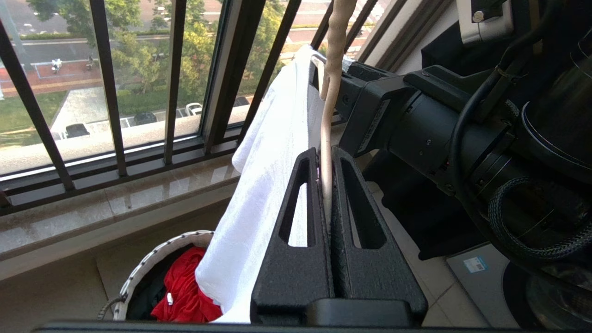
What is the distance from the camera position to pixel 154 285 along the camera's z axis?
0.617 metres

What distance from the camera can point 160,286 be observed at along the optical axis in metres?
0.617

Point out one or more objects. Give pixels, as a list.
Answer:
- hanger (327, 115)

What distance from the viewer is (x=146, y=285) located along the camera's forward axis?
24.15 inches
